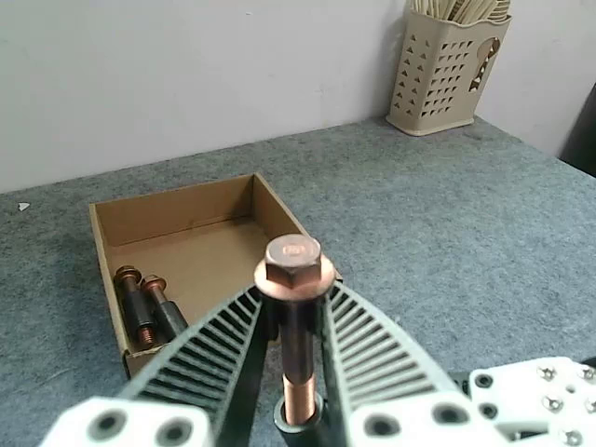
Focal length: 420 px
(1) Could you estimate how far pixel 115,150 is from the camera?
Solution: Estimated at 18.5 inches.
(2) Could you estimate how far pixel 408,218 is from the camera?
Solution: Estimated at 18.6 inches.
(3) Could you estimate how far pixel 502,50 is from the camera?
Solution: Estimated at 31.2 inches.
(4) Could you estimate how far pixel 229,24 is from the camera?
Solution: Estimated at 18.5 inches.
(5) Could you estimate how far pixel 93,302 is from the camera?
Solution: Estimated at 13.1 inches.
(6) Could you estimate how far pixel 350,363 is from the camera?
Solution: Estimated at 3.6 inches.
